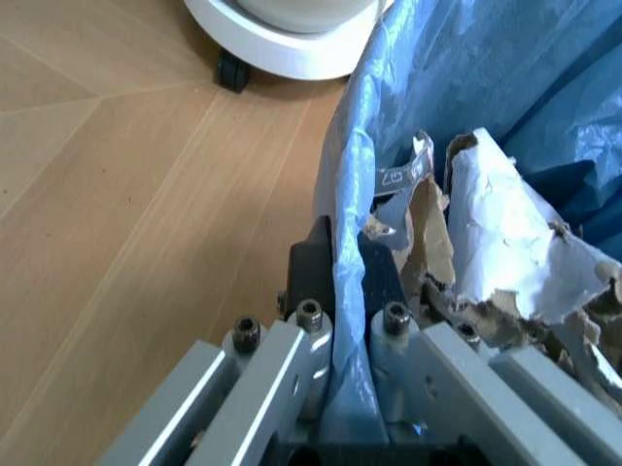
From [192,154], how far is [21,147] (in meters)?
0.220

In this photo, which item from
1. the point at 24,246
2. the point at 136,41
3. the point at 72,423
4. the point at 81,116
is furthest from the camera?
the point at 136,41

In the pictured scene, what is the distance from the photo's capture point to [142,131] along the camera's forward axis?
47.3 cm

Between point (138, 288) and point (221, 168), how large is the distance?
17.4cm

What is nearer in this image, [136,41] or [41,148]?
[41,148]

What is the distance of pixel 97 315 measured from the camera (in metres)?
0.370

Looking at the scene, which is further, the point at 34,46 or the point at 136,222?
the point at 34,46

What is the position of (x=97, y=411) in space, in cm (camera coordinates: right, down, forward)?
(-22.8, 14.5, 33.6)

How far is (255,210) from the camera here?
1.535ft

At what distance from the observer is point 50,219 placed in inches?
15.64

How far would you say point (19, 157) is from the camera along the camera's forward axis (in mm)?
418

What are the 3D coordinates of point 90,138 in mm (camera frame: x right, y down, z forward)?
(-314, -102, 451)

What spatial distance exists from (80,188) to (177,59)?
0.231 meters

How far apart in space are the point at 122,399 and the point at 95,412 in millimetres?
26

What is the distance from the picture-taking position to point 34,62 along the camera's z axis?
0.475m

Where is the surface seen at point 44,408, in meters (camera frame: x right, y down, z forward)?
(-0.277, 0.139, 0.327)

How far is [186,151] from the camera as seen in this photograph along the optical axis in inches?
18.82

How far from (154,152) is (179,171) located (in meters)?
0.044

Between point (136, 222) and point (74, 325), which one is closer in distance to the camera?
point (74, 325)

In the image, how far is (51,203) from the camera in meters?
0.405

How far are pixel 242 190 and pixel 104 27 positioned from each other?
1.083 ft

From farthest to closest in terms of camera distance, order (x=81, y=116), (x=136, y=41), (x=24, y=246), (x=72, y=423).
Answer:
(x=136, y=41) → (x=81, y=116) → (x=24, y=246) → (x=72, y=423)

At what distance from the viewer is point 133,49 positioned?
0.525 metres
